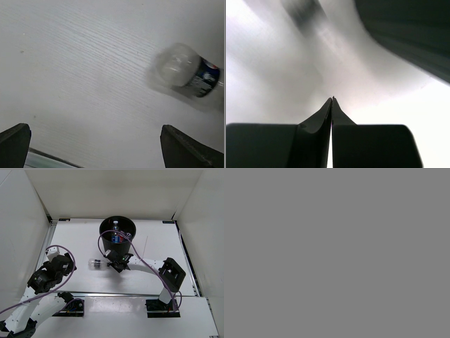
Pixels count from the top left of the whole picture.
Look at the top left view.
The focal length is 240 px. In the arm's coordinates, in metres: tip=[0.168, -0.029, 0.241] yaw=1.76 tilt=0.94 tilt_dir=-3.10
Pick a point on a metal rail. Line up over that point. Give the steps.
Metal rail: pixel (65, 167)
Where the gripper would land: (71, 118)
Gap right in the picture ≈ -0.008 m
Gap up in the picture ≈ -0.079 m
Picture right, in the arm's axes = (cos(yaw), sin(yaw)) = (cos(1.76), sin(1.76)) = (-0.188, 0.982)
Picture up, in the arm's axes = (-sin(yaw), cos(yaw)) = (-0.982, -0.188)
Move = gap right × picture right + gap up × picture up = -0.008 × (-0.188, 0.982) + (-0.079) × (-0.982, -0.188) = (0.079, 0.007) m
Goal = tip + move = (0.168, -0.029) + (0.079, 0.007) = (0.247, -0.022) m
Distance to move = √(0.079² + 0.007²) = 0.079 m
Lined up already (within 0.02 m)? 0.079 ≥ 0.02, so no
